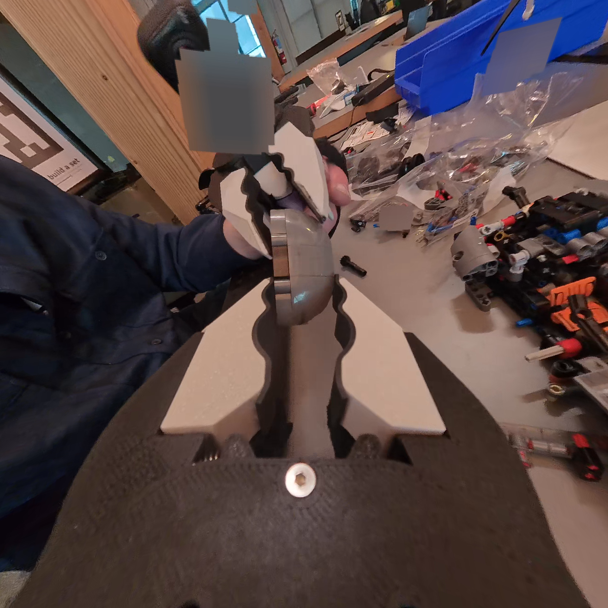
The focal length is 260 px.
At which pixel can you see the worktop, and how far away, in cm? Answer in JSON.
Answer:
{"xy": [411, 296], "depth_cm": 24.8}

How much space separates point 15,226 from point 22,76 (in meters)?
3.905

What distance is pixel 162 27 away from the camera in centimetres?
15.9

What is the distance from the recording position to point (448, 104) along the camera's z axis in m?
0.484

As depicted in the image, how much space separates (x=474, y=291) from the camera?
0.711 feet

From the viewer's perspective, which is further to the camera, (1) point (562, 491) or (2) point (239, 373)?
(1) point (562, 491)

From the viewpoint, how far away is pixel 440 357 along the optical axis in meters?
0.198

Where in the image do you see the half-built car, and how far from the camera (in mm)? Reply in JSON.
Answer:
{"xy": [542, 263], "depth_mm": 170}

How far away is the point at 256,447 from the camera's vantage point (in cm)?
19.2

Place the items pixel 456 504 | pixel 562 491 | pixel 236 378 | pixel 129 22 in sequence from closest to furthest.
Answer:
pixel 456 504 < pixel 236 378 < pixel 562 491 < pixel 129 22

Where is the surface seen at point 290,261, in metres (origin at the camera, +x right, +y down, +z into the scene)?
(-0.007, -0.022, 0.128)

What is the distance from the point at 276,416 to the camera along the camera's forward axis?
0.688 ft

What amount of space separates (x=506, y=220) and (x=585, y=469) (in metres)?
0.163

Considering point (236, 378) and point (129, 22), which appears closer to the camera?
point (236, 378)

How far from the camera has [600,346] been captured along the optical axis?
0.433ft

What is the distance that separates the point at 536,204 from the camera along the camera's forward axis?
0.180 m

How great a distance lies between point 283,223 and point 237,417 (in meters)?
0.095

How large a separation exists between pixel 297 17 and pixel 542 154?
715.5 centimetres

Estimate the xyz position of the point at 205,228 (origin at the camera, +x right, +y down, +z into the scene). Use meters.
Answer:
(-0.145, -0.111, 0.377)
